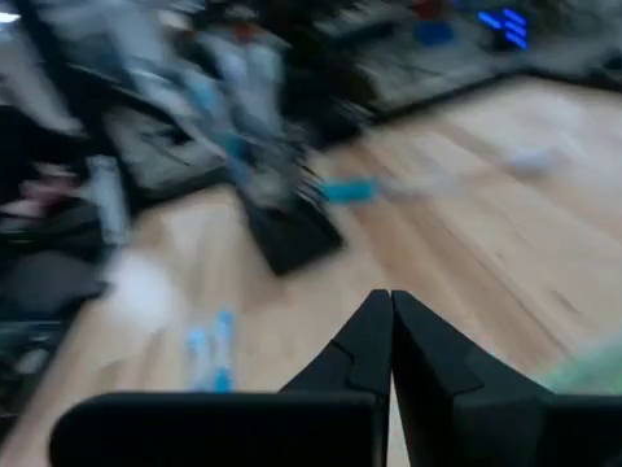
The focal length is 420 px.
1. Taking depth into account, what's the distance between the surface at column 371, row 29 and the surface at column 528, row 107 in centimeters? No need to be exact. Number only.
63
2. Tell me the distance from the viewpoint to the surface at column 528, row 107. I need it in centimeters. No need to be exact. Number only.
60
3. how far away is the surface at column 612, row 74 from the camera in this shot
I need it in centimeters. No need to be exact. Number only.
56
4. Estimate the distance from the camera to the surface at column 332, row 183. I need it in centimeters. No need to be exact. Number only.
59
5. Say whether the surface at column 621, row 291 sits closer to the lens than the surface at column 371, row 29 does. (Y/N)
Y
